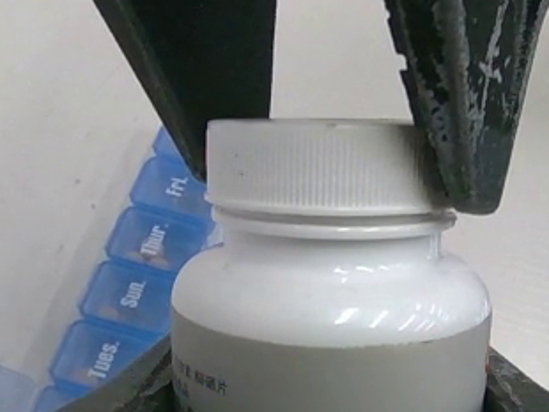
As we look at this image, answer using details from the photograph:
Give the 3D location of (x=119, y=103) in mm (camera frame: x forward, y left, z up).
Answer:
(373, 80, 53)

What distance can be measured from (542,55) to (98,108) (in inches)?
10.00

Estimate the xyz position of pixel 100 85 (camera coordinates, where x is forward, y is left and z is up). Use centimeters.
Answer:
(37.9, 9.1, 6.3)

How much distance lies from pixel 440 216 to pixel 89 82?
12.37 inches

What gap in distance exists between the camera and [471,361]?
0.311 ft

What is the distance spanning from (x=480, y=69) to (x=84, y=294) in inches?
9.37

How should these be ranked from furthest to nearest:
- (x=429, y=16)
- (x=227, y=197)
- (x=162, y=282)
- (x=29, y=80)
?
(x=29, y=80)
(x=162, y=282)
(x=227, y=197)
(x=429, y=16)

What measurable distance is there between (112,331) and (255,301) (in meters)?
0.205

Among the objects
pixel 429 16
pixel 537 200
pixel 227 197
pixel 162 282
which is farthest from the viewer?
pixel 537 200

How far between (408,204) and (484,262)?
0.256 m

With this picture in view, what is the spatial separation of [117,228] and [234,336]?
0.741ft

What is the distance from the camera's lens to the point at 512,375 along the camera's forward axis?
109mm

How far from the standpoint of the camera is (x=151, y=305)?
28.9cm

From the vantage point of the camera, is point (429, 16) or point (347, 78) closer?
point (429, 16)

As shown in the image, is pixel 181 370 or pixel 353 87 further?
pixel 353 87

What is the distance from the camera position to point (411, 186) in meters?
0.091

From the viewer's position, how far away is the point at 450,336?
9.0cm

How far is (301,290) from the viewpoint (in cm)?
9.0

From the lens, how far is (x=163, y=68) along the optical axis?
0.105 metres

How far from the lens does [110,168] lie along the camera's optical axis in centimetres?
35.1

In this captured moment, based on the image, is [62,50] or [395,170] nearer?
[395,170]

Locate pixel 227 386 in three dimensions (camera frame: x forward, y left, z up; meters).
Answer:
(0.092, 0.006, -0.024)

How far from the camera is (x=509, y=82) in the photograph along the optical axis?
0.092m
